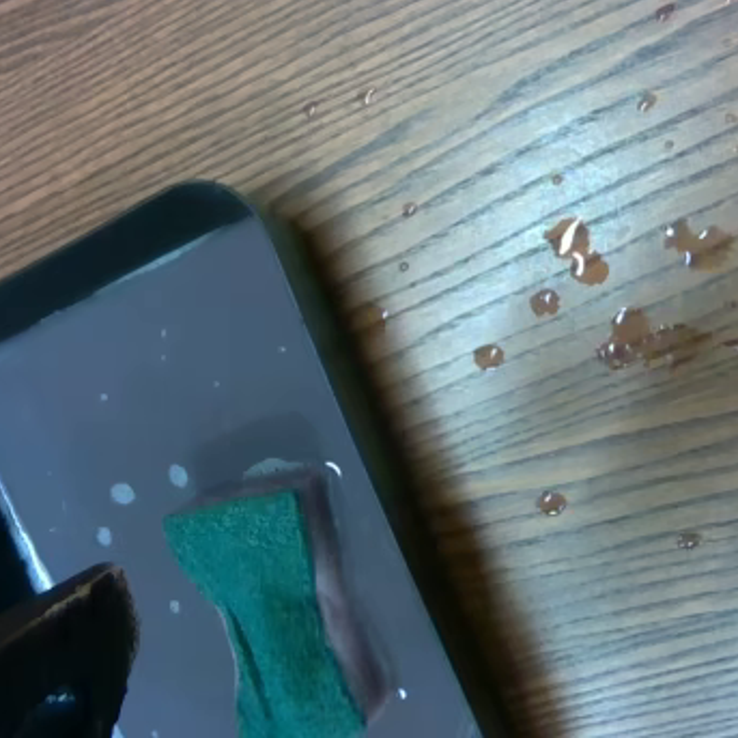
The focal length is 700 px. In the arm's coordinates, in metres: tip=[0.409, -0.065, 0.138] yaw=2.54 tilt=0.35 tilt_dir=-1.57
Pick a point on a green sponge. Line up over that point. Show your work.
Green sponge: at (239, 536)
Going straight down, the gripper lands at: (554, 393)
Offset right in the picture: about -0.102 m
Offset up in the picture: about -0.048 m
Picture right, in the arm's axes = (cos(yaw), sin(yaw)) = (cos(2.54), sin(2.54)) = (-0.824, 0.566)
Picture up, in the arm's axes = (-sin(yaw), cos(yaw)) = (-0.566, -0.824)
Move = offset right * picture right + offset up * picture up = -0.102 * (-0.824, 0.566) + (-0.048) * (-0.566, -0.824) = (0.111, -0.018) m
Goal = tip + move = (0.409, -0.065) + (0.111, -0.018) = (0.520, -0.083) m
Length of the move = sqrt(0.111^2 + (-0.018)^2) = 0.112 m
Lined up before moving (within 0.02 m)? 0.112 >= 0.02, so no
